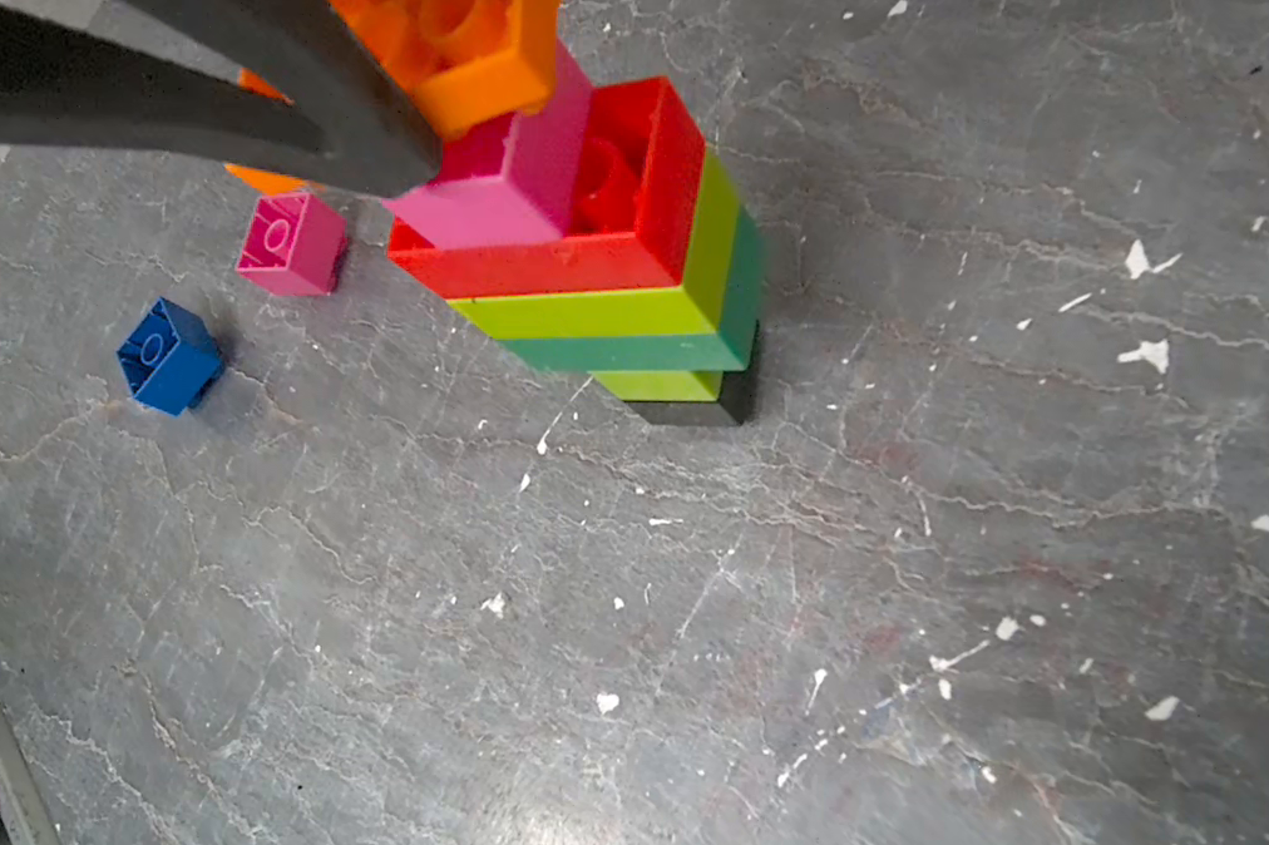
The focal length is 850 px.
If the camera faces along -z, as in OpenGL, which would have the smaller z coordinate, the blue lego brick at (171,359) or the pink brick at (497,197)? the blue lego brick
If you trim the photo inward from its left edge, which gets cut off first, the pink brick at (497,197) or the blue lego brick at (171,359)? the blue lego brick
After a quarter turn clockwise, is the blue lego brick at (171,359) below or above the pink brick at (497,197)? above
